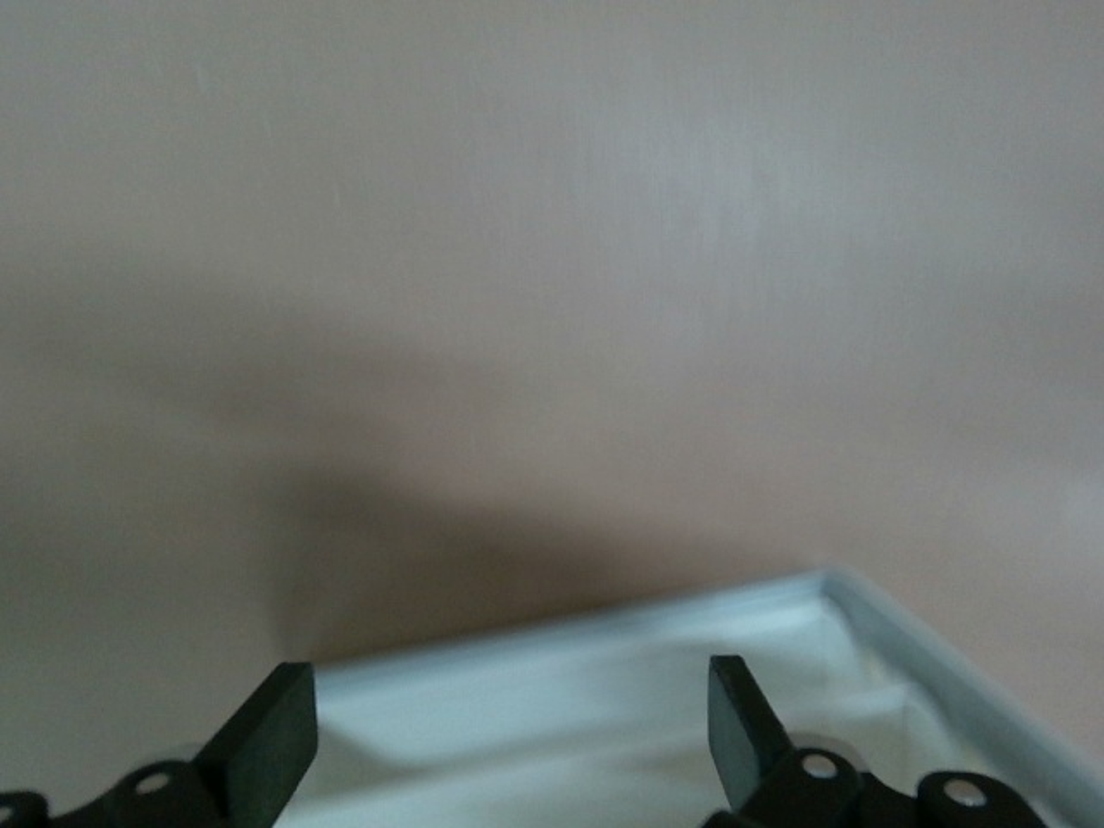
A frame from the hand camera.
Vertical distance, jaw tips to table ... 14.5 cm
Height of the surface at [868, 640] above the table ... 5.0 cm
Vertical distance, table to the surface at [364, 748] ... 3.0 cm
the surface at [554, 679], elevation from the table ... 2.4 cm
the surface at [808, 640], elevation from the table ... 3.0 cm
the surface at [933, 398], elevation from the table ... 0.0 cm
